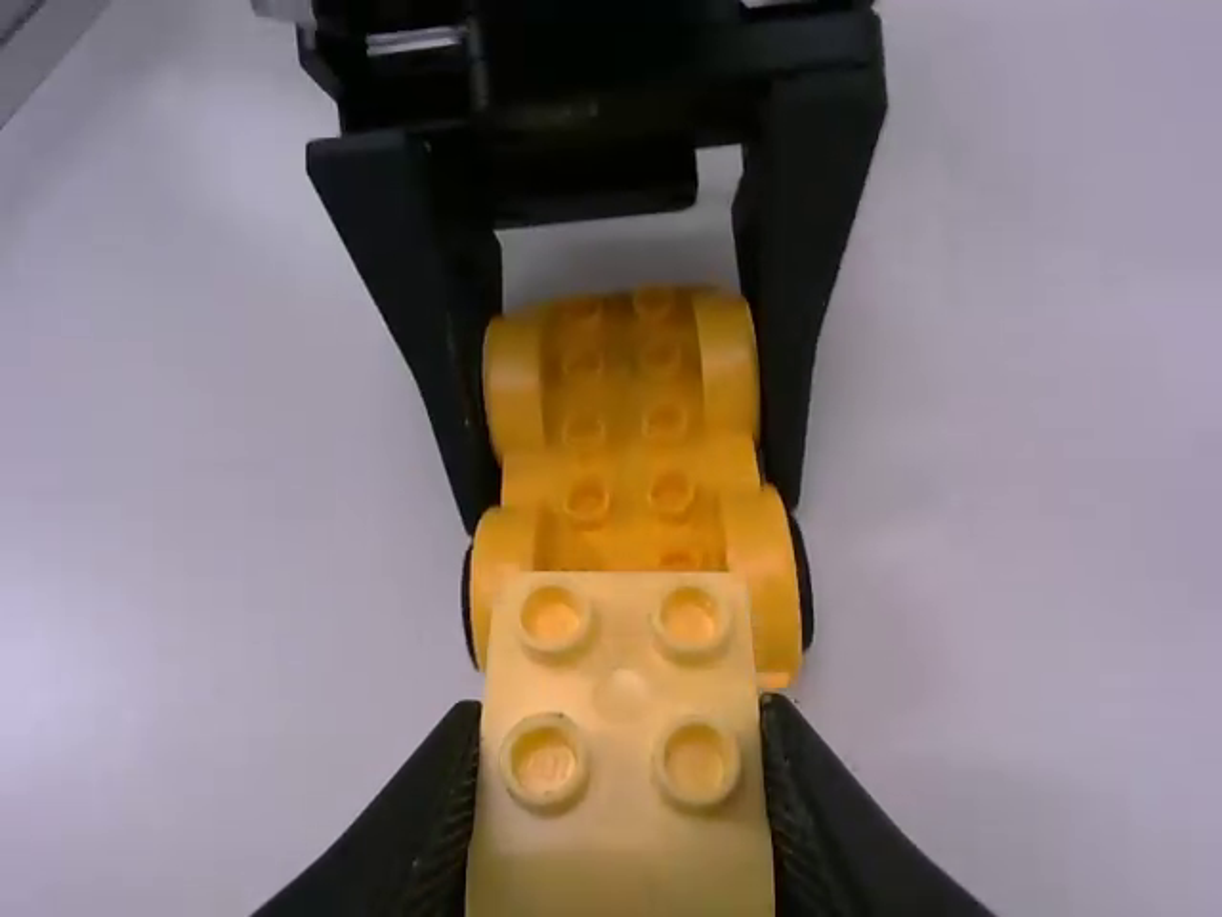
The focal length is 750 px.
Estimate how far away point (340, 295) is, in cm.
21.4
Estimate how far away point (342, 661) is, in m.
0.16
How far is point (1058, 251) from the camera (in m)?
0.20
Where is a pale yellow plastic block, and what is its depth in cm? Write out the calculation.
Position in the image: (621, 772)
Edge pixels: (482, 745), (758, 745)
Apparent span = 758 − 482 = 276 px
True span ≈ 3.1 cm
Depth = focal length × true span ÷ apparent span = 750 × 3.1 ÷ 276 = 8.4 cm
